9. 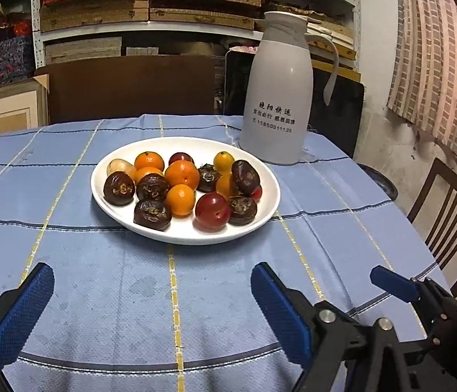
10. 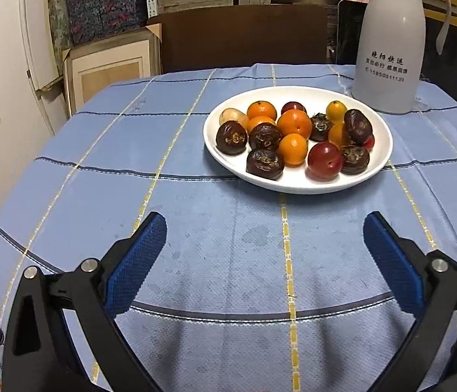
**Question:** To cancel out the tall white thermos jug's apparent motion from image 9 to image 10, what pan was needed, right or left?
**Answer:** Right

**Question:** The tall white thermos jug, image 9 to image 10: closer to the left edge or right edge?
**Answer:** Right edge

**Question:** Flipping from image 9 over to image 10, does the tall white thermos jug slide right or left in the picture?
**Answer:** Right

